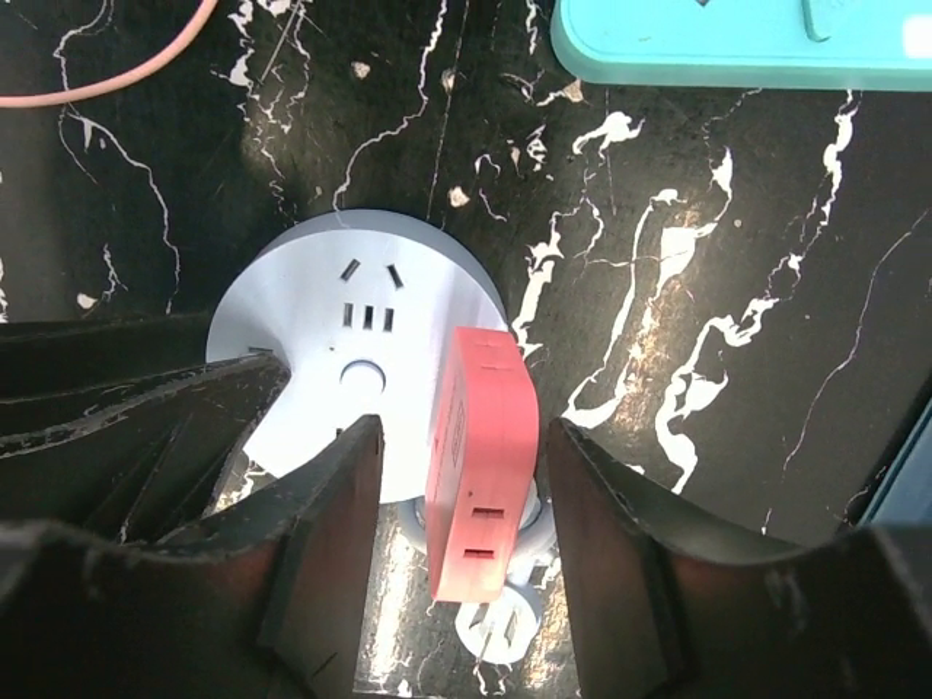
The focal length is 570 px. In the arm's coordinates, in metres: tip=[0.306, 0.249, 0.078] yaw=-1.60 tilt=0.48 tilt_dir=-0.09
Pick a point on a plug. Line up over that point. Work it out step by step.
Plug: pixel (479, 452)
Going straight down, the gripper lands at: (464, 430)
Gap right in the image ≈ 0.003 m
Gap up in the image ≈ 0.008 m, after correcting for the viewing angle (in raw pixels, the point is below the landing spot)
Image right, in the arm's axes = (cos(yaw), sin(yaw)) = (cos(-1.60), sin(-1.60)) = (-0.029, -1.000)
Image up, in the arm's axes = (-sin(yaw), cos(yaw)) = (1.000, -0.029)
Move = gap right × image right + gap up × image up = 0.003 × (-0.029, -1.000) + 0.008 × (1.000, -0.029) = (0.008, -0.003) m
New position = tip + move = (0.306, 0.249) + (0.008, -0.003) = (0.314, 0.246) m
Distance to move = √(0.008² + (-0.003)²) = 0.009 m
Lined up already (within 0.02 m)? 0.009 < 0.02, so yes
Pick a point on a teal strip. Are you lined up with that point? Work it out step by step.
Teal strip: pixel (743, 37)
Going straight down, the gripper lands at: (464, 430)
Gap right in the image ≈ 0.071 m
Gap up in the image ≈ 0.095 m
Image right, in the arm's axes = (cos(yaw), sin(yaw)) = (cos(-1.60), sin(-1.60)) = (-0.029, -1.000)
Image up, in the arm's axes = (-sin(yaw), cos(yaw)) = (1.000, -0.029)
Move = gap right × image right + gap up × image up = 0.071 × (-0.029, -1.000) + 0.095 × (1.000, -0.029) = (0.093, -0.074) m
New position = tip + move = (0.306, 0.249) + (0.093, -0.074) = (0.399, 0.175) m
Distance to move = √(0.093² + (-0.074)²) = 0.119 m
Lined up (within 0.02 m)? 0.119 ≥ 0.02, so no
